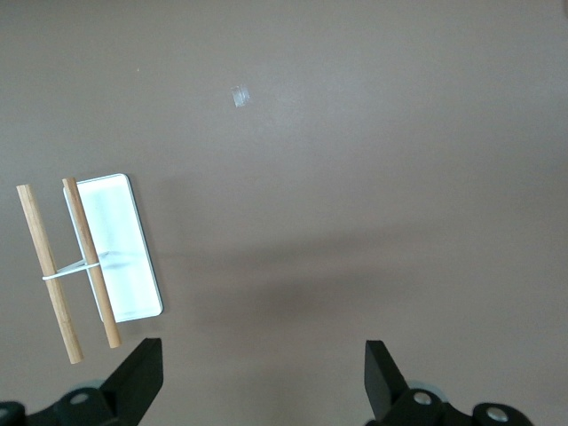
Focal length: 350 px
Q1. What's the distance from my viewpoint to point (232, 369)?
Options: 59.5 cm | 32.9 cm
A1. 59.5 cm

Q2. From this vantage point, how far off is point (51, 124)?
Options: 54.6 cm | 28.0 cm | 14.3 cm | 106.8 cm
A2. 54.6 cm

Q3. Say which is nearer to the lens: point (219, 397) or point (433, 35).
Options: point (219, 397) | point (433, 35)
A3. point (433, 35)

Q4. how far is point (219, 397) from point (51, 124) in real life
Options: 31.3 cm | 53.6 cm
A4. 53.6 cm

Q5. Depth estimate for point (187, 257), please.
Options: 38.9 cm | 56.9 cm
A5. 56.9 cm

Q6. From the camera, how far is point (246, 240)?
Options: 39.5 cm | 56.2 cm
A6. 56.2 cm

Q7. how far is it point (187, 257) to point (232, 369)
Options: 8.5 cm | 13.4 cm | 33.2 cm | 21.1 cm
A7. 21.1 cm

Q8. what is distance of point (308, 71) to the camera
Options: 52.2 cm | 75.5 cm
A8. 52.2 cm

